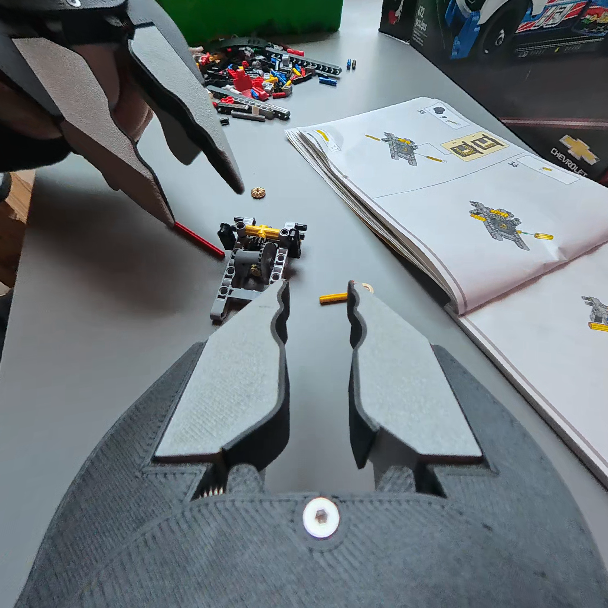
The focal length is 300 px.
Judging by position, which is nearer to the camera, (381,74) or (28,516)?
(28,516)

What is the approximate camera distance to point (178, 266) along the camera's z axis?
229 mm

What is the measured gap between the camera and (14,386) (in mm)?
180

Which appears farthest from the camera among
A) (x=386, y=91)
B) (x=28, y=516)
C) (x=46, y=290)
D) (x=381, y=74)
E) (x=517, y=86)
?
(x=381, y=74)

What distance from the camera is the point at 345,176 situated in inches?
10.81

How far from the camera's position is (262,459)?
0.07 metres

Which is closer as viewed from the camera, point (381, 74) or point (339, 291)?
point (339, 291)

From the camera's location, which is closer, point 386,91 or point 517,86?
point 517,86

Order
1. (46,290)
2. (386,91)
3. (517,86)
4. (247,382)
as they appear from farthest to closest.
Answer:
(386,91)
(517,86)
(46,290)
(247,382)

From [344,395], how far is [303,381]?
2.6 cm

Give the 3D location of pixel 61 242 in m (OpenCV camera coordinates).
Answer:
(-0.188, -0.047, 0.245)

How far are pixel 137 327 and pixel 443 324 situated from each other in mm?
201

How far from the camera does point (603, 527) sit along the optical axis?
12.9 cm

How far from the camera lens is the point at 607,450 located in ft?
0.47

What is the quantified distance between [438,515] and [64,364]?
0.712 ft

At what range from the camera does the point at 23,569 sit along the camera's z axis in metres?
0.13

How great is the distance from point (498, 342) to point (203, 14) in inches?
22.90

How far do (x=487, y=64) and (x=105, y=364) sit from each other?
485 millimetres

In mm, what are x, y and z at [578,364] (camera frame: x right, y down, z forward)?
(166, 37, 171)

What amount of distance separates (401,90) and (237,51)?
0.24 metres

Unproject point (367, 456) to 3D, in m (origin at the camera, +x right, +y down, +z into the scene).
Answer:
(0.016, 0.039, 0.074)

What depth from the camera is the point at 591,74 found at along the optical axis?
247 mm

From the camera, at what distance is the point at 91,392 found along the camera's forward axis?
0.579 feet
